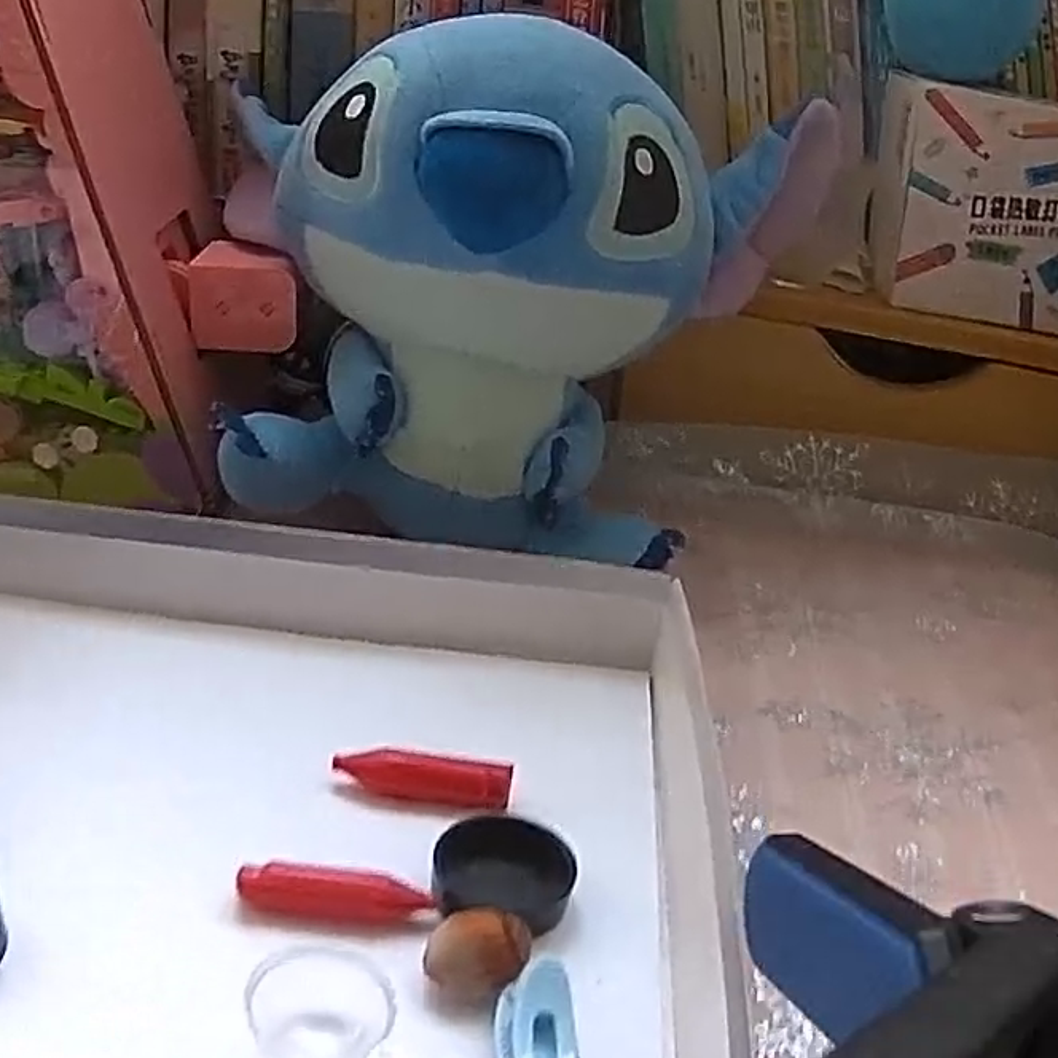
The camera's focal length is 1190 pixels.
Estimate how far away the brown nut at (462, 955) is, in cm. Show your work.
Real size ≈ 2.2 cm
Edge pixels: (424, 955), (529, 955)
Size in the image = 529 - 424 = 105 px
Depth = focal length * real size / size in the image = 1190 * 2.2 / 105 = 24.9 cm
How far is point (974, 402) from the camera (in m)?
0.46
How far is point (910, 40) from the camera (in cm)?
42.9
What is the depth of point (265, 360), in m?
0.45
